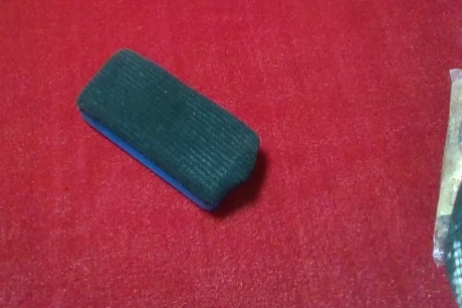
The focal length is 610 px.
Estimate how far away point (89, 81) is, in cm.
39.3
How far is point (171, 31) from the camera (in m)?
0.45
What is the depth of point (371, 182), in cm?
38.6
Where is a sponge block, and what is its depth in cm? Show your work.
Location: (169, 128)
Edge pixels: (98, 72), (244, 181)
Apparent span = √((244 − 98)² + (181 − 72)²) = 182 px
Physical span ≈ 11.5 cm
Depth = focal length × physical span / apparent span = 610 × 11.5 / 182 = 38.5 cm
